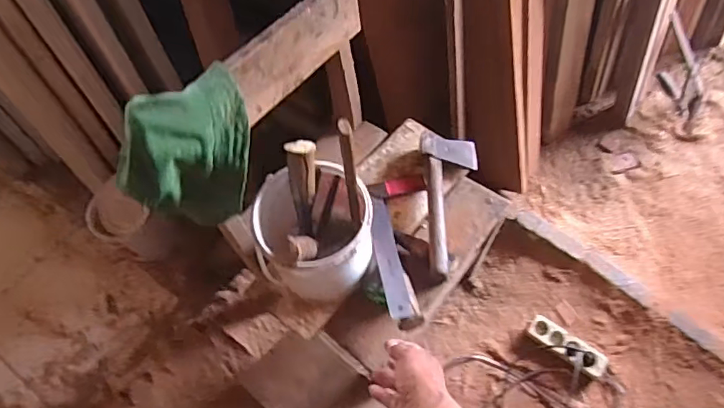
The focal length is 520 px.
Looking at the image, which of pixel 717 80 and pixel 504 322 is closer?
pixel 504 322

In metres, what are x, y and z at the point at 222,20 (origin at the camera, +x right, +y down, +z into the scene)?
(-0.287, -0.389, 1.140)

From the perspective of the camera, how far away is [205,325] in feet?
4.685

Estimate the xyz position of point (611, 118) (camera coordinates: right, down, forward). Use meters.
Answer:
(0.840, -0.287, 1.620)

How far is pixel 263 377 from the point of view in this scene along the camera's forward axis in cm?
120.6

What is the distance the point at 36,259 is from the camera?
1.793 meters

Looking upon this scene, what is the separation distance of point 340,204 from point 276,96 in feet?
0.762

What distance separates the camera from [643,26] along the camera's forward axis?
1.348 m

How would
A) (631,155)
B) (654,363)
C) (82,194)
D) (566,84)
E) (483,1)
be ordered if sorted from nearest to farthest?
1. (483,1)
2. (654,363)
3. (566,84)
4. (631,155)
5. (82,194)

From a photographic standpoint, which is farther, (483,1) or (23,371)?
(23,371)

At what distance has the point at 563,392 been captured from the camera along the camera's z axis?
1.236 meters

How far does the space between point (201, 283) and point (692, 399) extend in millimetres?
1439

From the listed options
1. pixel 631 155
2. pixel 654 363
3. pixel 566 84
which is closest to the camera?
pixel 654 363

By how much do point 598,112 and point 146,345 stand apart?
1.605 m

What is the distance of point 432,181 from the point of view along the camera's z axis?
100.2cm

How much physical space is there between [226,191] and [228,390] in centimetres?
51.5

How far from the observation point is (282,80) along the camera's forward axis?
821mm

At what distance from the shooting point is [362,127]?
113.5 cm

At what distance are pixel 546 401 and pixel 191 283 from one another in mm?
1115

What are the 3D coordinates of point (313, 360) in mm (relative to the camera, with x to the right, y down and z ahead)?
(-99, 342, 1172)

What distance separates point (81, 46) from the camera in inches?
53.06

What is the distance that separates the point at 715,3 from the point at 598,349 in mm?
1237

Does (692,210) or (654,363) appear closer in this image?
(654,363)
